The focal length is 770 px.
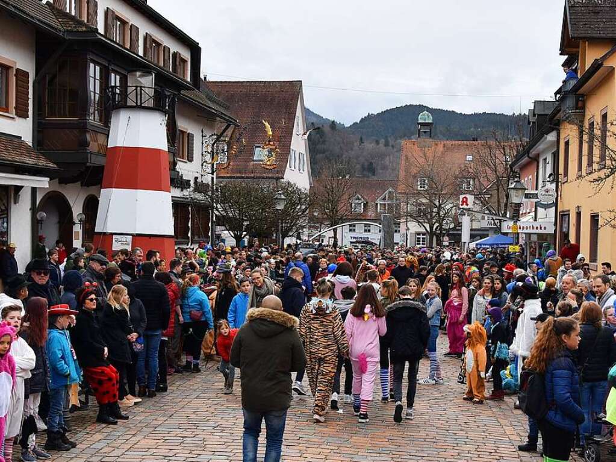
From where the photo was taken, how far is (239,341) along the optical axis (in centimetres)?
711

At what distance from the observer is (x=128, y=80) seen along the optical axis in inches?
855

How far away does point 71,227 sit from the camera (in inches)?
828

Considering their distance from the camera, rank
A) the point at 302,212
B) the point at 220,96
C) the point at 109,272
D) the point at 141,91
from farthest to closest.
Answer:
the point at 220,96, the point at 302,212, the point at 141,91, the point at 109,272

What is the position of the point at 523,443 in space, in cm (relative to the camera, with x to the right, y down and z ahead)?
(262, 259, 934)

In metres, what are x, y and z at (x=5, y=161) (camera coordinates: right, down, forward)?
(-6.27, -1.44, 15.91)

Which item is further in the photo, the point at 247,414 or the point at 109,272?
the point at 109,272

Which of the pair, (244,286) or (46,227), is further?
(46,227)

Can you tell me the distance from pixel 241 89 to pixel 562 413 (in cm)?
5363

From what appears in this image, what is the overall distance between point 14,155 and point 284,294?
7681 mm

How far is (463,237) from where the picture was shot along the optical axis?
3553cm

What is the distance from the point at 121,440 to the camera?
8859mm

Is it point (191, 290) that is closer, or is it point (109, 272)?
point (109, 272)

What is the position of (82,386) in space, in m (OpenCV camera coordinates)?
(-3.07, 2.12, 10.46)

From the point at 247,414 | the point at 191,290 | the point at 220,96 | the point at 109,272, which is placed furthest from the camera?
the point at 220,96

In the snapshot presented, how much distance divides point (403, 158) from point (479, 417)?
2742 inches

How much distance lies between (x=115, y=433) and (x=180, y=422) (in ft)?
2.94

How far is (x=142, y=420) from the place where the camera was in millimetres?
9859

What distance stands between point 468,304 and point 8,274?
927 centimetres

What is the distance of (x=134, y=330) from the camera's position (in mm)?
10375

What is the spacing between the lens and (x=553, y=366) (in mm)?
6648

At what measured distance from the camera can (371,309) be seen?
33.1ft

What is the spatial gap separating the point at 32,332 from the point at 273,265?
1254cm
